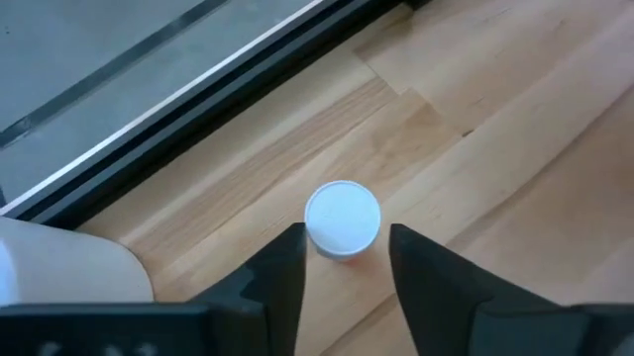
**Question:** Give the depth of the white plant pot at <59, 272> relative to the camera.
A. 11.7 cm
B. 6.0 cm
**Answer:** A

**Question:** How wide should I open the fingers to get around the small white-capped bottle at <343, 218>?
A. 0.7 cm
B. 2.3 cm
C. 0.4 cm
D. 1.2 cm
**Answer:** B

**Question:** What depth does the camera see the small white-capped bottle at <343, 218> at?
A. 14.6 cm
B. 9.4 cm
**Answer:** B

